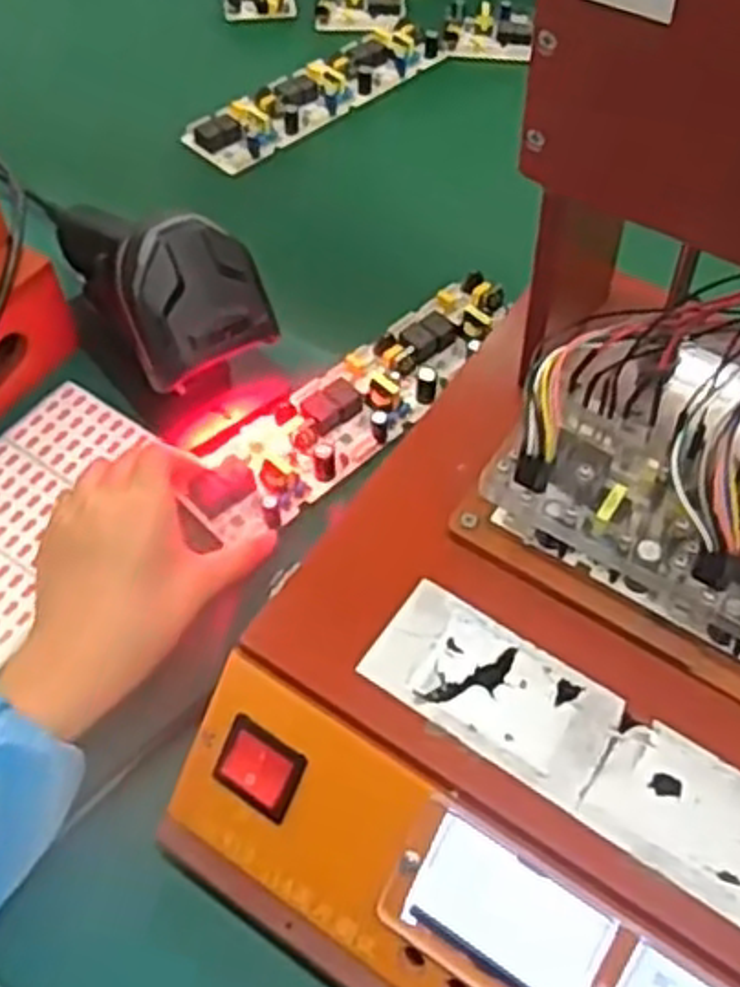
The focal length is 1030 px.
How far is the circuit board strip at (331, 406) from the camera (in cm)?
60.8
